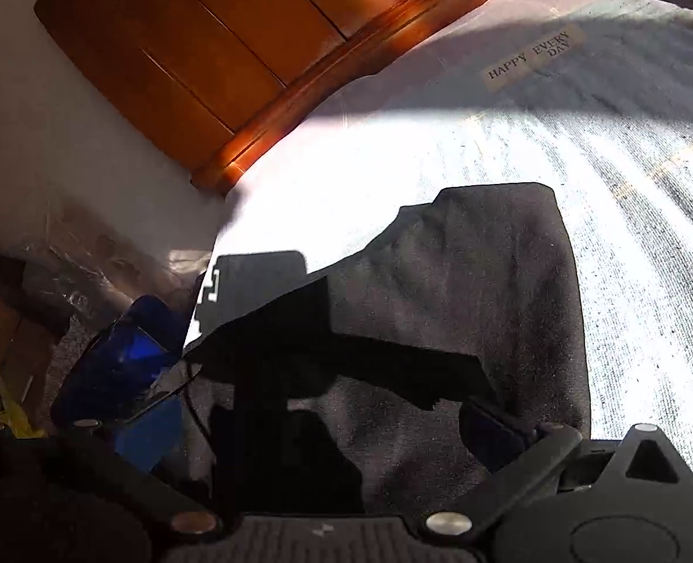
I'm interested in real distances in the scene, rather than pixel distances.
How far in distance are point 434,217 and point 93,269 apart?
2.860 ft

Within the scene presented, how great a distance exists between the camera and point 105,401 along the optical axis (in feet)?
2.198

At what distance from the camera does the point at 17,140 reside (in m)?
0.750

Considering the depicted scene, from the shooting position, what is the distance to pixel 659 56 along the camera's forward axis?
0.199 metres

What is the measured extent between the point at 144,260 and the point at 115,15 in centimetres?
62.0

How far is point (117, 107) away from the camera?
0.643m

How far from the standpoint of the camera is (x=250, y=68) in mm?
624

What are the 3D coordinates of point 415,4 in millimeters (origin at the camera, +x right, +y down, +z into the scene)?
(109, -421, 558)

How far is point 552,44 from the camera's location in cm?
28.9

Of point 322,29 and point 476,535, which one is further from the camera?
point 322,29

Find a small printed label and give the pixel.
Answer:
(536, 53)

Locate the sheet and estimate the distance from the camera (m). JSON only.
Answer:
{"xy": [686, 217], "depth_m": 0.144}

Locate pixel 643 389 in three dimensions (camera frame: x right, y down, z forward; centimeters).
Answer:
(10.6, 3.7, 12.4)

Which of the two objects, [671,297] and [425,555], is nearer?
[425,555]

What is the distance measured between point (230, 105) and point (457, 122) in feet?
1.580

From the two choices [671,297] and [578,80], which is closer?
[671,297]

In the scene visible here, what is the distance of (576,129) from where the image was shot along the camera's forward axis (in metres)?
0.218

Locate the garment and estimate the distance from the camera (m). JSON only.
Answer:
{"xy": [482, 293], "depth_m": 0.197}

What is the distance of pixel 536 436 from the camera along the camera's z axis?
0.093 m

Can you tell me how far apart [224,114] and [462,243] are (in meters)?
0.586

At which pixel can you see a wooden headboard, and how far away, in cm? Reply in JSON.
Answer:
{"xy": [249, 4], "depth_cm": 55.5}
